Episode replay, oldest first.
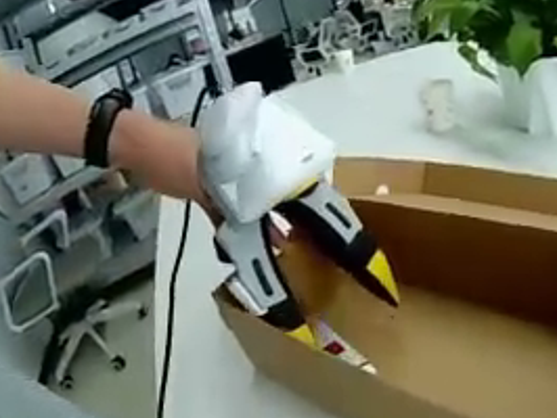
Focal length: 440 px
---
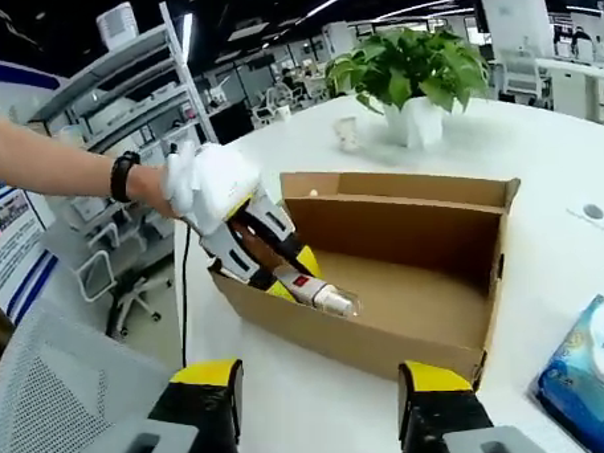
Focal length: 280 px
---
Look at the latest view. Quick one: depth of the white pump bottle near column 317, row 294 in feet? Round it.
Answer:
Roughly 1 foot from the viewpoint.
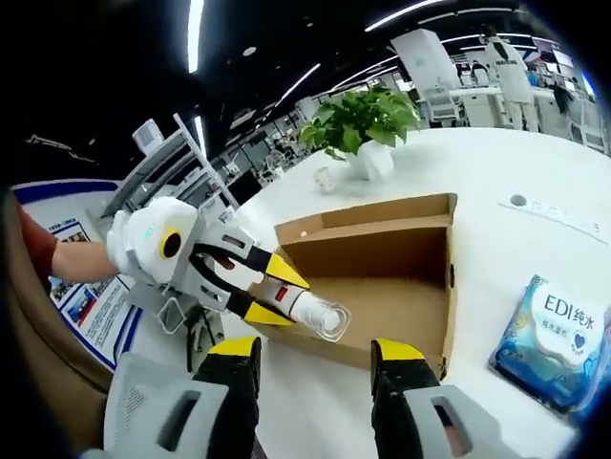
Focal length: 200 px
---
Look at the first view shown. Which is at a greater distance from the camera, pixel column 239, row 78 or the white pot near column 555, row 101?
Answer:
Pixel column 239, row 78 is further.
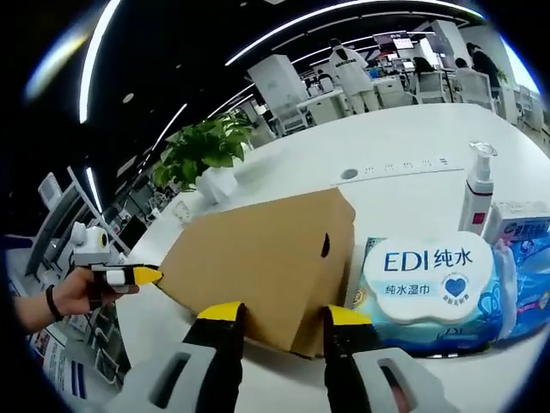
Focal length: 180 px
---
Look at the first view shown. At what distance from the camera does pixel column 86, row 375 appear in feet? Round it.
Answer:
Close to 6 feet.
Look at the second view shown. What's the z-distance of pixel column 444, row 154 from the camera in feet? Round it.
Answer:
About 2 feet.
